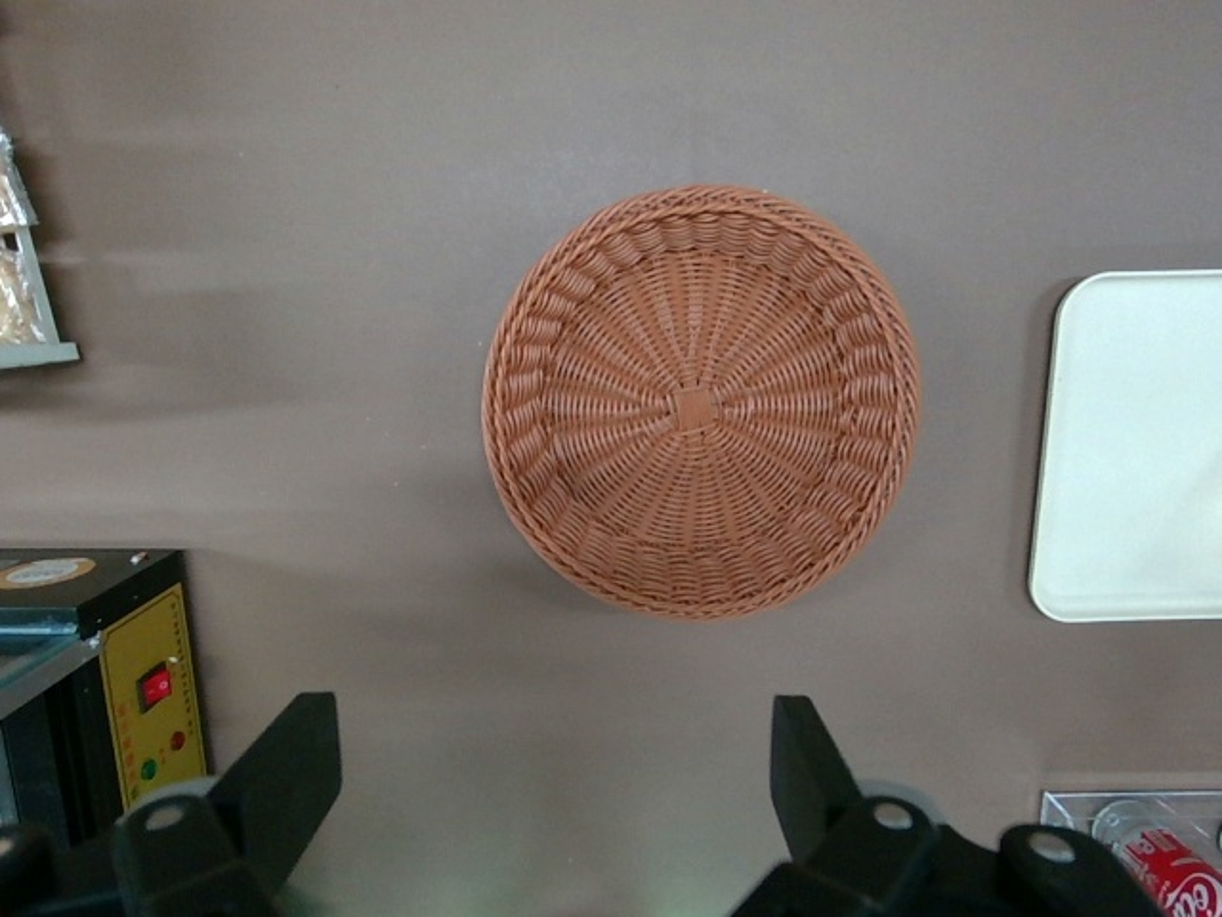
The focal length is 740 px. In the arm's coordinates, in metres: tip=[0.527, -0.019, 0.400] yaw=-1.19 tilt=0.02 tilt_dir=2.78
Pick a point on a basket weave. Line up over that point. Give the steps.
Basket weave: at (701, 390)
Where the gripper would land: (603, 444)
Error right in the picture ≈ 0.071 m
Error up in the picture ≈ 0.040 m
Picture right, in the arm's axes = (cos(yaw), sin(yaw)) = (cos(-1.19), sin(-1.19)) = (0.372, -0.928)
Picture up, in the arm's axes = (-sin(yaw), cos(yaw)) = (0.928, 0.372)
Move = error right · picture right + error up · picture up = 0.071 · (0.372, -0.928) + 0.040 · (0.928, 0.372) = (0.064, -0.051) m
Target = tip + move = (0.527, -0.019) + (0.064, -0.051) = (0.591, -0.070) m
Length of the move = √(0.064² + (-0.051)²) = 0.082 m
Lined up before the move (within 0.02 m)? 0.082 ≥ 0.02, so no
